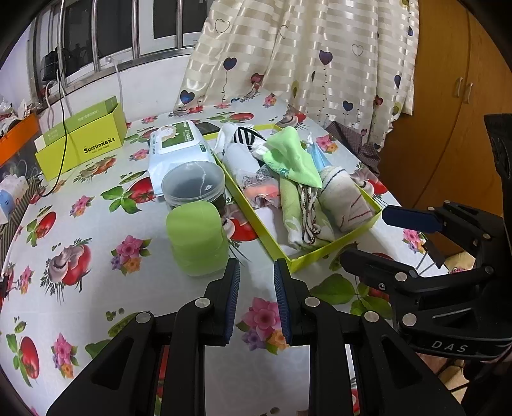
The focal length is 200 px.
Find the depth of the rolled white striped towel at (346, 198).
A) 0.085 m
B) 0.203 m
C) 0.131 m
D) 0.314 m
B) 0.203 m

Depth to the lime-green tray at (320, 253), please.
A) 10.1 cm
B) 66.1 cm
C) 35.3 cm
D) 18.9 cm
D) 18.9 cm

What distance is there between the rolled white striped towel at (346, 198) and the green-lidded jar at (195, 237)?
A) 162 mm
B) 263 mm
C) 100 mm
A) 162 mm

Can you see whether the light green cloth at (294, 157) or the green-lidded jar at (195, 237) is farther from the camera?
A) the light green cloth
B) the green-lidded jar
A) the light green cloth

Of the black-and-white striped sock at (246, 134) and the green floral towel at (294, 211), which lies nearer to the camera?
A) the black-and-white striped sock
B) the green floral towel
B) the green floral towel

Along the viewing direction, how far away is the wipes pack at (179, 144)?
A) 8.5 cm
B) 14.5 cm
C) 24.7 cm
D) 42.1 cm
C) 24.7 cm

